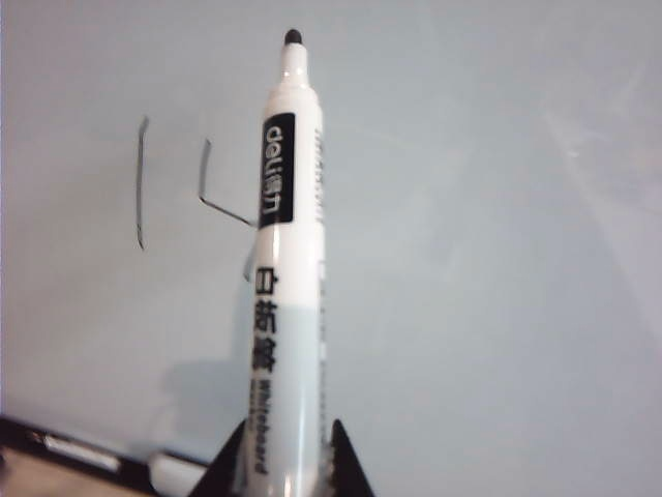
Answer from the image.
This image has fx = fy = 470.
**Which is the far one, the marker pen located at [281, 260] or pixel [194, 113]?**
Pixel [194, 113]

**which is deeper pixel [49, 279] or pixel [453, 141]**
Pixel [49, 279]

**Next, the distance between the marker pen located at [281, 260] and pixel [388, 233]. Use cm.**
27.7cm

